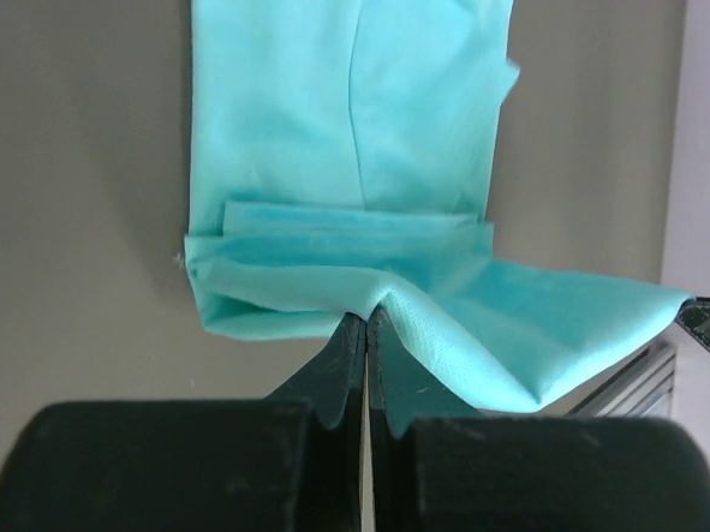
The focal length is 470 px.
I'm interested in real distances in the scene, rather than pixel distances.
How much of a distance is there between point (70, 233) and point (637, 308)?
273 mm

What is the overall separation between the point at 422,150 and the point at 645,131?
31.3 centimetres

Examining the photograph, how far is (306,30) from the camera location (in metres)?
0.238

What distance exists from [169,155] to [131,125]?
2.1cm

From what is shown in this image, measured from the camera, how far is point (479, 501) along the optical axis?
0.030 metres

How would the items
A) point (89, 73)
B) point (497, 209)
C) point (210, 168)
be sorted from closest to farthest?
1. point (89, 73)
2. point (210, 168)
3. point (497, 209)

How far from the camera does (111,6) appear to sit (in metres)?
0.201

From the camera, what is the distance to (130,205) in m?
0.226

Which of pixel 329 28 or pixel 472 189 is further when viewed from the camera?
pixel 472 189

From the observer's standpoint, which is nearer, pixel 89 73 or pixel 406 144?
pixel 89 73

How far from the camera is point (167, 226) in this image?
237mm

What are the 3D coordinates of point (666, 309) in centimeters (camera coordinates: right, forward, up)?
(15.7, 23.1, -2.2)

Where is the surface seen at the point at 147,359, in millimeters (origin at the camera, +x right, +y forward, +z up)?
(-110, 249, -49)

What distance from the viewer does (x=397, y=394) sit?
80 millimetres

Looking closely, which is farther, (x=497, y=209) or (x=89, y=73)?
(x=497, y=209)

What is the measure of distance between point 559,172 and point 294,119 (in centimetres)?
26.6

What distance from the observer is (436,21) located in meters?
0.283

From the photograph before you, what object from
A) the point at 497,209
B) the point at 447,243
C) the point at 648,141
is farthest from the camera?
the point at 648,141

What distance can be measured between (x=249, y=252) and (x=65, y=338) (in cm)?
9.5

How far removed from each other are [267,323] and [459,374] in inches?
3.93

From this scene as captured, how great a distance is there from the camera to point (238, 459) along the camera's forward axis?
0.106 feet

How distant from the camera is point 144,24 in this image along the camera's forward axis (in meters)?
0.209

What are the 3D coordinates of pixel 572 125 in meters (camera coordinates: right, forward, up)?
(0.189, 0.400, 0.122)
